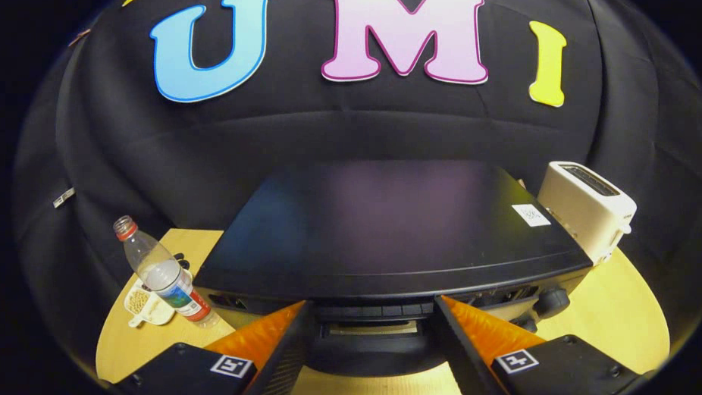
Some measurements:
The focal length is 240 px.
In terms of depth, which comes first from the camera: the point at <324, 253> or the point at <445, 136>?
point at <324, 253>

The point at <331, 264>: more than 10 inches from the lens or not? Reply YES or NO.
NO

How far apart, point to point, are the point at <286, 87> and the point at <324, 253>? Measure in inches.
18

Which would the camera see as farther away: the point at <512, 157> or the point at <263, 34>?
point at <512, 157>

